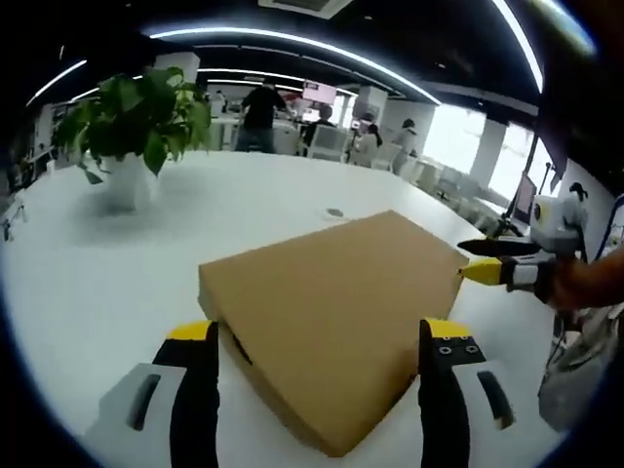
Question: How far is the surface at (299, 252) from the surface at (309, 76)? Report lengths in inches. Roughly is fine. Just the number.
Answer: 270

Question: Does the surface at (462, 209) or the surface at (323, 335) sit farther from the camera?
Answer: surface at (462, 209)

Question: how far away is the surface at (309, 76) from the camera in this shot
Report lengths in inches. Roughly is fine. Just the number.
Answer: 198

